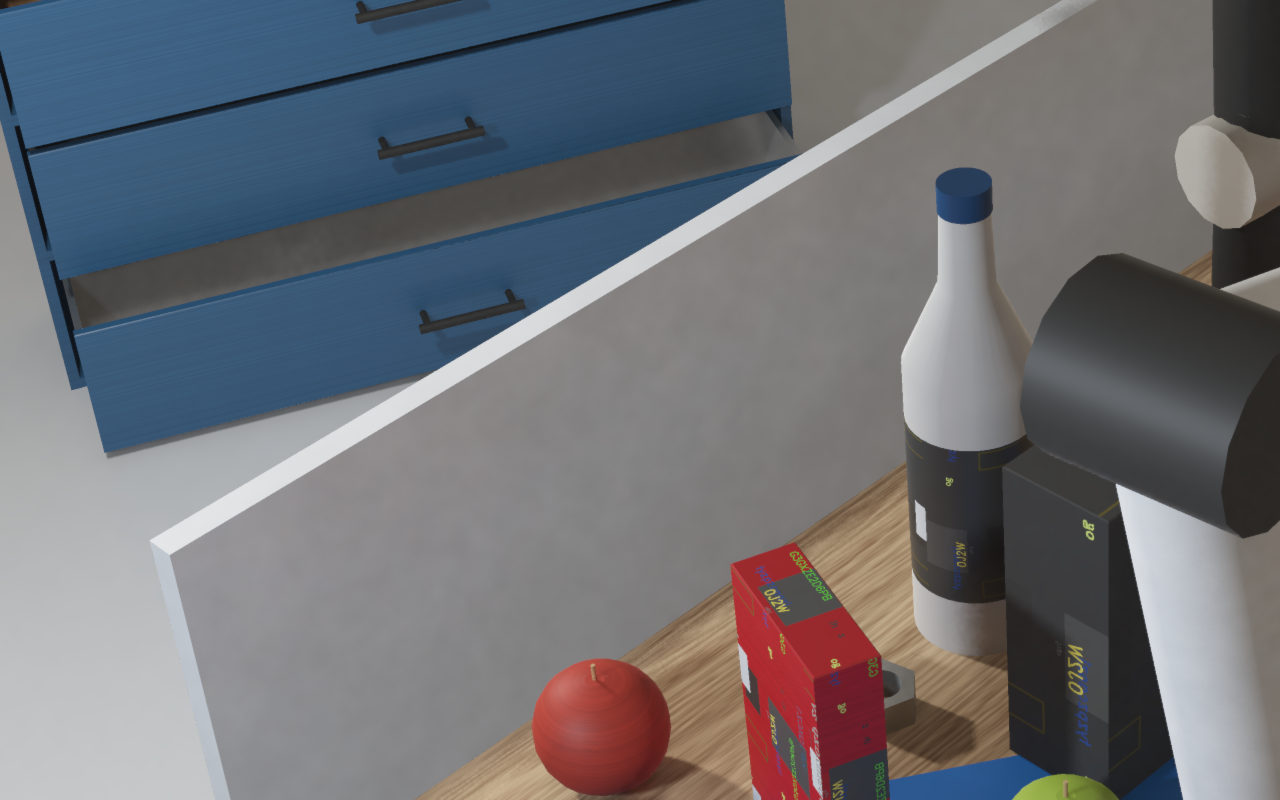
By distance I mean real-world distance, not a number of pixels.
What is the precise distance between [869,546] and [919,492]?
145 mm

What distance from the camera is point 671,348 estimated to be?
1858 millimetres

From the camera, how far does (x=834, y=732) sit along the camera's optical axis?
4.651 feet

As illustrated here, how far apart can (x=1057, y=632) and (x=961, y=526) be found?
0.386ft

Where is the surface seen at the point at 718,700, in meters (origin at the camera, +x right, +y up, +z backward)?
(0.045, -0.174, -1.645)

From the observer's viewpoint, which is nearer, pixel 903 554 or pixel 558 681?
pixel 558 681

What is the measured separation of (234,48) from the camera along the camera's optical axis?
2916mm

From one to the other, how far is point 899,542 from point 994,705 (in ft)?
0.521

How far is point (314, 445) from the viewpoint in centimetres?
169.1

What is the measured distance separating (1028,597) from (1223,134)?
1.119 ft

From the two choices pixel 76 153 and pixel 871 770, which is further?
pixel 76 153

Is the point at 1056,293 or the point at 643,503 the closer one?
the point at 643,503

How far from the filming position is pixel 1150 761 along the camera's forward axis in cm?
155.4

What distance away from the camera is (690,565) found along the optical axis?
196.2cm

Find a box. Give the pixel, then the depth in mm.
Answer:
(1077, 629), 1487 mm

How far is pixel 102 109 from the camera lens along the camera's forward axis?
9.549 feet

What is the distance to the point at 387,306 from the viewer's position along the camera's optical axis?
3.050 meters

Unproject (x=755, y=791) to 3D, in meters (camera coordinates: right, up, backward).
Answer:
(0.063, -0.215, -1.560)
